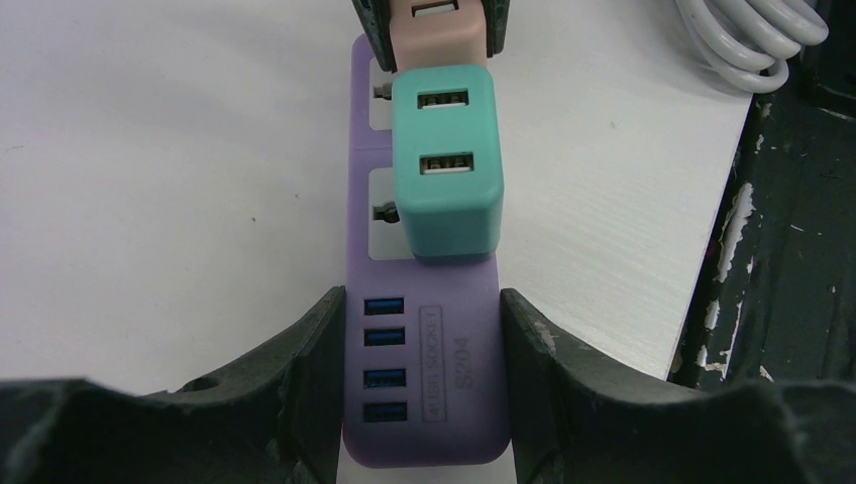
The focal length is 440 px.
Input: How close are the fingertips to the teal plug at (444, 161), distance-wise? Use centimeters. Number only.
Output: 6.0
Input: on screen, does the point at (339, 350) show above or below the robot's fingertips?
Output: Below
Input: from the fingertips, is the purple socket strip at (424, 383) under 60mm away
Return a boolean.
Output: True
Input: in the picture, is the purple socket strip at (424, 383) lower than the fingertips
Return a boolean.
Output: True
